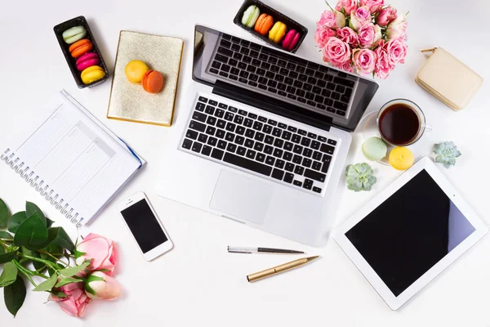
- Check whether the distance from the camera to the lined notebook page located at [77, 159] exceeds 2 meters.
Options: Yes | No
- No
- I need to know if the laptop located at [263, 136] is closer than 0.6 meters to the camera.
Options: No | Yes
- No
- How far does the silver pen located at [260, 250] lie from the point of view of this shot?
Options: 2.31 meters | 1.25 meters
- 1.25 meters
